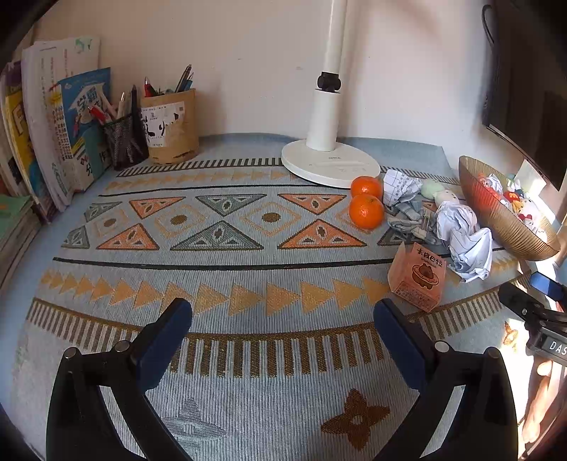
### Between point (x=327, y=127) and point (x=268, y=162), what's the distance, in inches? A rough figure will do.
Just about 4 in.

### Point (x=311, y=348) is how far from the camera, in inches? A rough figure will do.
5 in, roughly.

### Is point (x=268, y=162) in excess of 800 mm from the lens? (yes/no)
no

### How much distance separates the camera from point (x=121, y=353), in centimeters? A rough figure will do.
6 cm.

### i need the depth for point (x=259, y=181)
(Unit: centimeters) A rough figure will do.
I'd estimate 28 cm.

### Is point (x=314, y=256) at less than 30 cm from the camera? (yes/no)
yes

